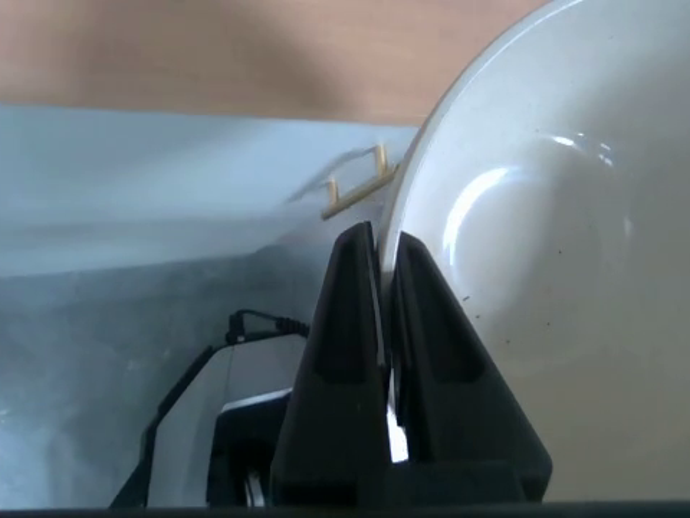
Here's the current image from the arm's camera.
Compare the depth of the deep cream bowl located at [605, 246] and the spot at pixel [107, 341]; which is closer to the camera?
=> The deep cream bowl located at [605, 246]
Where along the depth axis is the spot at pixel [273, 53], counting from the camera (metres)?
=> Approximately 0.208 m
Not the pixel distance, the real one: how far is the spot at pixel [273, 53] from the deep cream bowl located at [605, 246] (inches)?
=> Approximately 6.2 in
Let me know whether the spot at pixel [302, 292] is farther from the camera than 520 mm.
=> Yep
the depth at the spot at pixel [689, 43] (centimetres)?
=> Approximately 12.5 cm
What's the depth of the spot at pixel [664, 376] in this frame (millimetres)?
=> Approximately 150 mm
